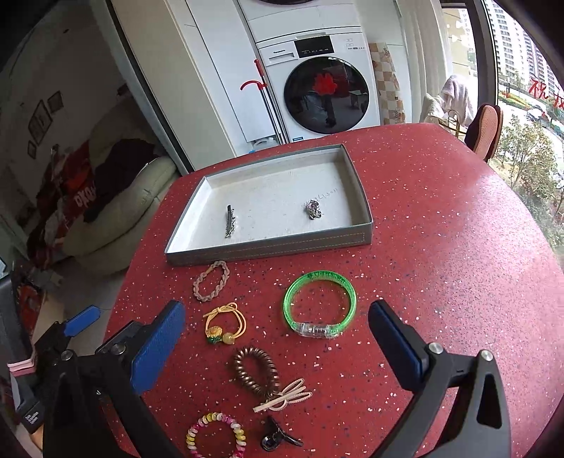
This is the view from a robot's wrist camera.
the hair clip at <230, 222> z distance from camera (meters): 0.338
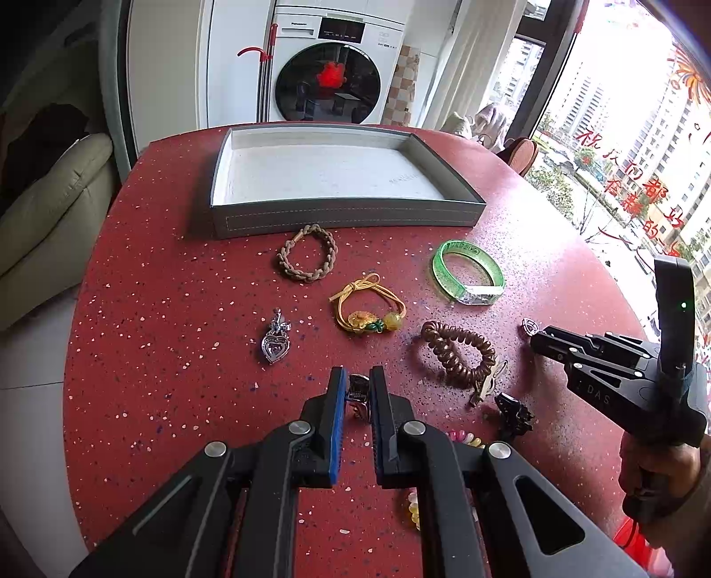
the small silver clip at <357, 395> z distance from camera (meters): 0.126
